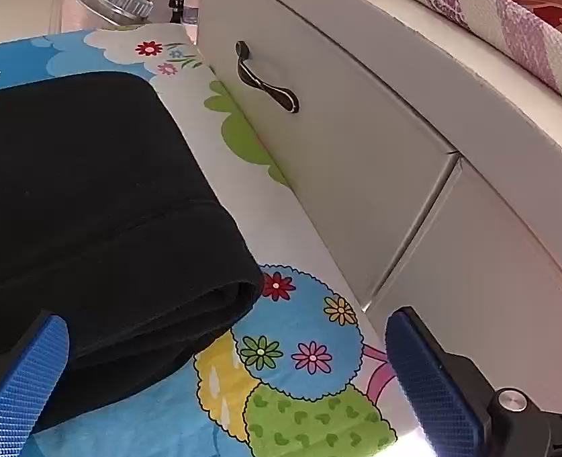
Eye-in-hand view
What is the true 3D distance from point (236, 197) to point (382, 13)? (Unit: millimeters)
183 mm
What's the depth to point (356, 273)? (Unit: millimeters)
287 mm
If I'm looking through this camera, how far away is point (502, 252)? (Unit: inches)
6.9 in
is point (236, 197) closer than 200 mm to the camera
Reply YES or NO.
NO
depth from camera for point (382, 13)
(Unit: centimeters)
20.3 cm
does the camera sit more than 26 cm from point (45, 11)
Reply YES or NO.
YES
